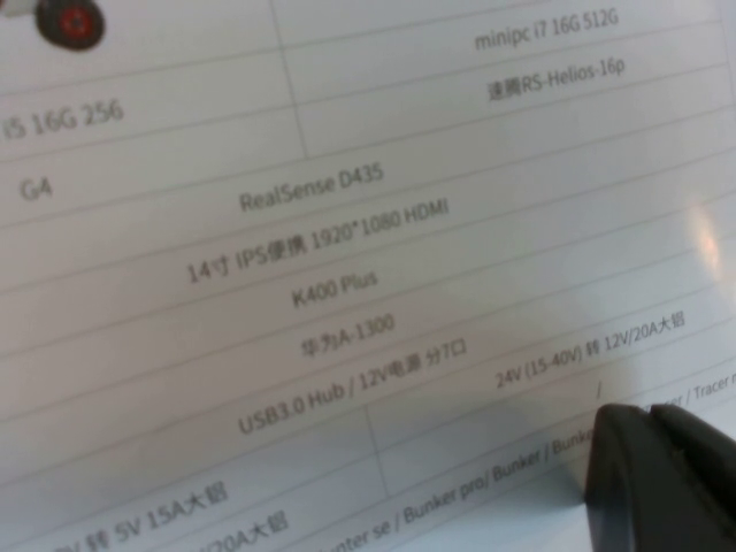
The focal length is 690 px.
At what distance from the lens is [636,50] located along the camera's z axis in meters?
0.128

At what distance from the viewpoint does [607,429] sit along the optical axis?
0.334 feet

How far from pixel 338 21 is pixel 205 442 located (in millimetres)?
66

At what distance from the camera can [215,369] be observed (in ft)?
0.339

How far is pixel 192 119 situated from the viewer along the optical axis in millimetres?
100

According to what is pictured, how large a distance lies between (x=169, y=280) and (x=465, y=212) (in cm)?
4.9

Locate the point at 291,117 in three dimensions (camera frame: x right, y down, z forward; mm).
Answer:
(-11, -25, 105)

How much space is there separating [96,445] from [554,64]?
0.096 metres

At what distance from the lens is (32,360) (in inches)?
3.70

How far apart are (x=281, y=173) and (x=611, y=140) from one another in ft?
0.203

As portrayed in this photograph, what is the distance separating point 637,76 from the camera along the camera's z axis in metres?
0.128

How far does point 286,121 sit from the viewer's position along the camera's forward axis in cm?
10.5

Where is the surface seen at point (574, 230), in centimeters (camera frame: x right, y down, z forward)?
(3.8, -1.0, 12.5)

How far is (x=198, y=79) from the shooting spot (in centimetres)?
10.0

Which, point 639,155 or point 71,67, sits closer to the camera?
point 71,67

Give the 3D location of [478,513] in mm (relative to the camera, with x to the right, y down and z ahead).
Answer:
(19, 39, 118)

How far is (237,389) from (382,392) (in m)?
0.024

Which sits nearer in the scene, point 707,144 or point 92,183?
point 92,183

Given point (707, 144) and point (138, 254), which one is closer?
point (138, 254)

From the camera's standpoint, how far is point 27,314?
9.3 centimetres
